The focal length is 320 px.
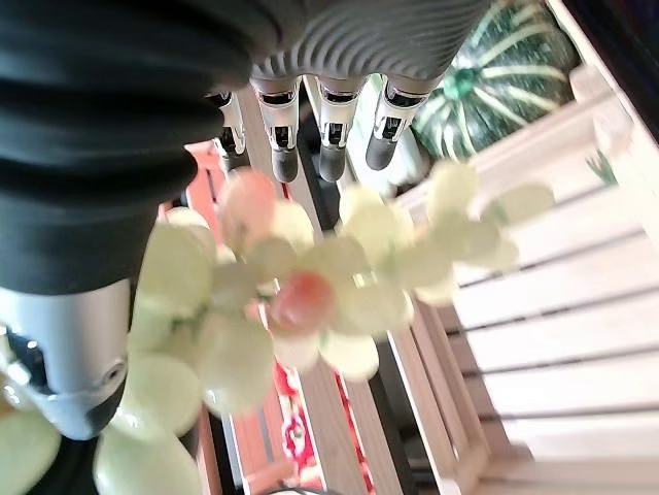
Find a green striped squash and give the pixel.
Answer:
(495,78)

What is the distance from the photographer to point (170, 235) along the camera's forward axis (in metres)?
0.10

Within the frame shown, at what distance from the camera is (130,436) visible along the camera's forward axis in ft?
0.36

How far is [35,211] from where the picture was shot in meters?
0.05

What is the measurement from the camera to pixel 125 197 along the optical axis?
0.05 m

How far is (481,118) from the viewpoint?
469 mm

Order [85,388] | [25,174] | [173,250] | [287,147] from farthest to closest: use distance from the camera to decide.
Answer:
[287,147] → [173,250] → [85,388] → [25,174]

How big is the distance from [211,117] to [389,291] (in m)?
0.08

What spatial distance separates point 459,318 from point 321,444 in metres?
0.34

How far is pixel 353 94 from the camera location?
134 mm

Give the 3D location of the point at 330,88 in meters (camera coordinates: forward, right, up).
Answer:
(0.128, 0.007, 0.068)

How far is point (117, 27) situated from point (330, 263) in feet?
0.26

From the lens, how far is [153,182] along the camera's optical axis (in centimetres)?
5.7

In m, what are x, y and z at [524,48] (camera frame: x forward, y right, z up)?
(0.427, 0.276, 0.279)

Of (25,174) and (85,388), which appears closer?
(25,174)

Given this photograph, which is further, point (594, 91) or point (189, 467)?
point (594, 91)

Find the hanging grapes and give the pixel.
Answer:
(309, 277)

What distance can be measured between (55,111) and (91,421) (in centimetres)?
6.5

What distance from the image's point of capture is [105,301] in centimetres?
6.3
